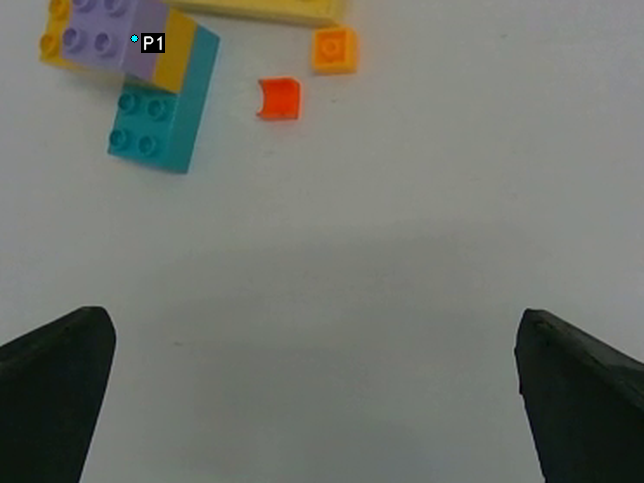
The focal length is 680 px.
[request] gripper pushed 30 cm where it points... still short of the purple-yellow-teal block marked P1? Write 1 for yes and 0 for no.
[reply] 0
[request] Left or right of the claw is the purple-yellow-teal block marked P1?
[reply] left
